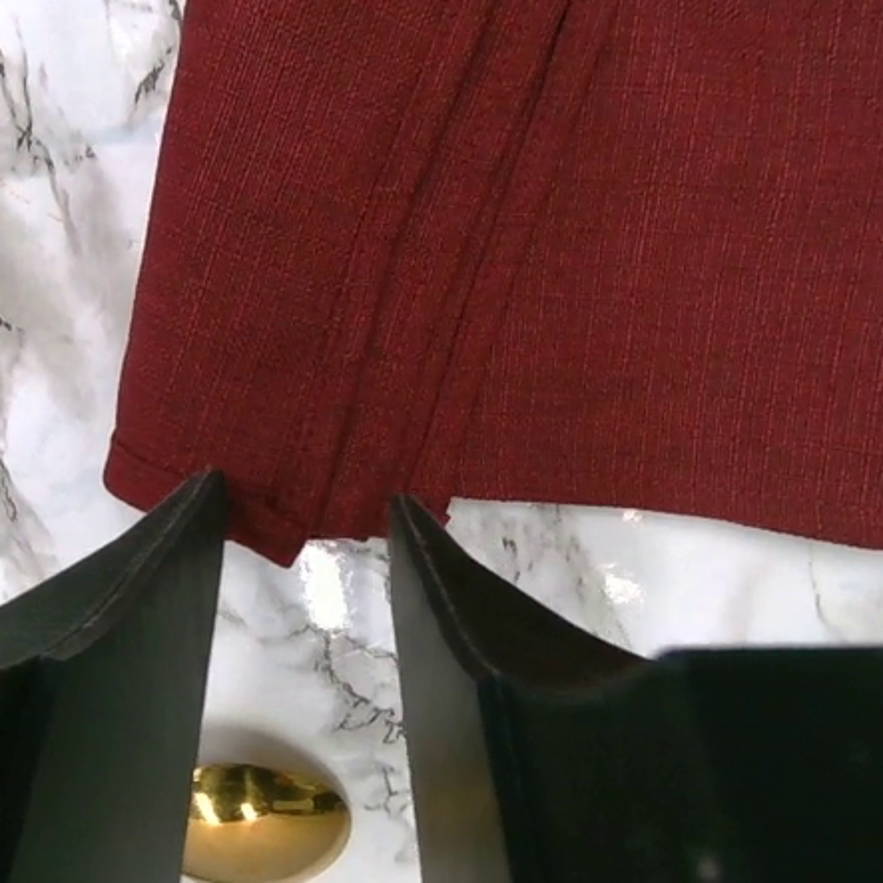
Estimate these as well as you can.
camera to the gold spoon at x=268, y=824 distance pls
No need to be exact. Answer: About 20 centimeters
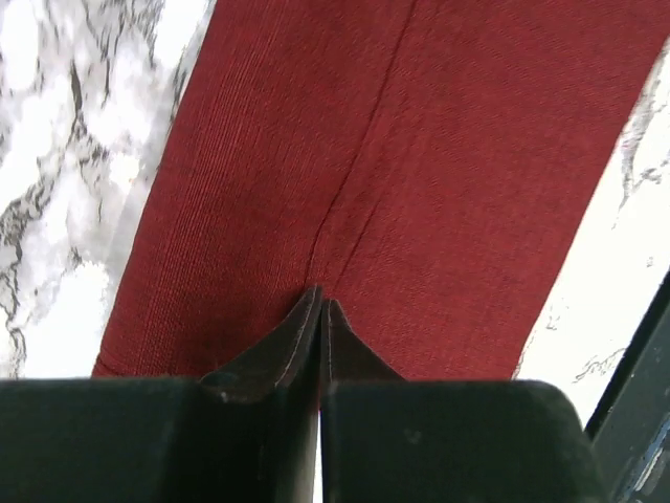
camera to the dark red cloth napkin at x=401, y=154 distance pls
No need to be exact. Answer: About 15 centimeters
